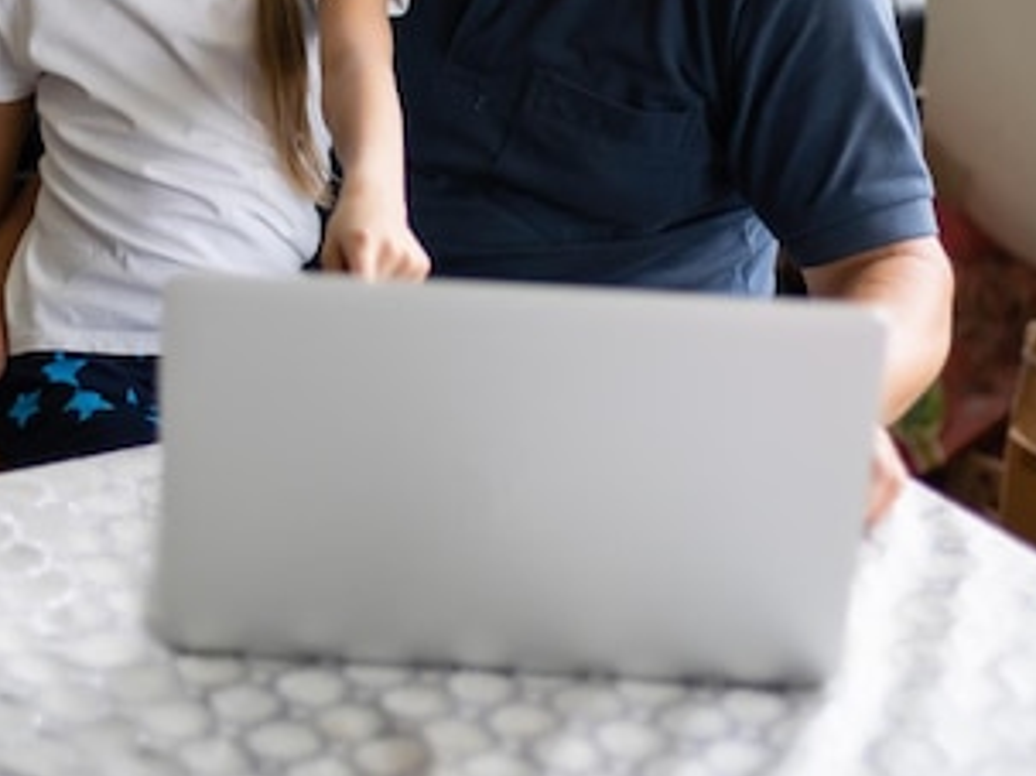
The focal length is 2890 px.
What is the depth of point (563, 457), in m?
1.442
